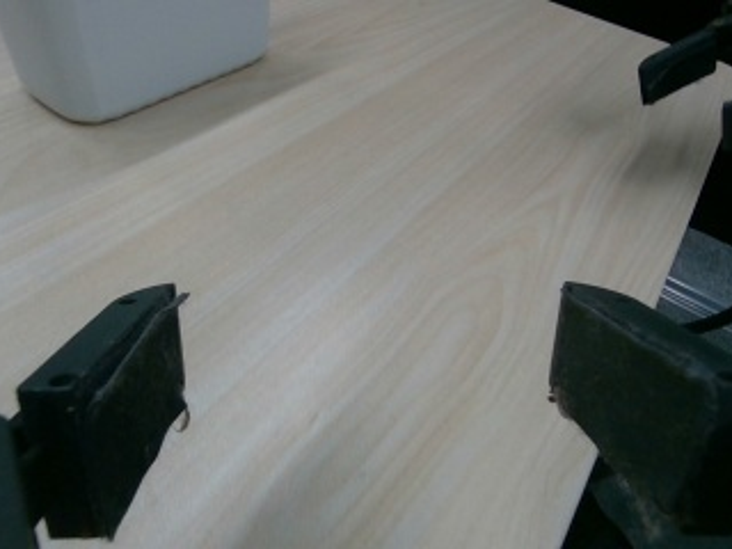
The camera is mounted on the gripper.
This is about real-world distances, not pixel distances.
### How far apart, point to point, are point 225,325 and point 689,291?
~1.475m

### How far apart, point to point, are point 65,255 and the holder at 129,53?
~0.110m

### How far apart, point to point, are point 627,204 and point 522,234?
~0.079m

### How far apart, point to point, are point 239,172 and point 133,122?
~0.069m

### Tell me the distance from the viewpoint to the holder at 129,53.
~0.234m

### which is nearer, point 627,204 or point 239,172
point 239,172

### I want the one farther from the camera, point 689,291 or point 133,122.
point 689,291

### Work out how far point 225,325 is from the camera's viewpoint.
~0.181m

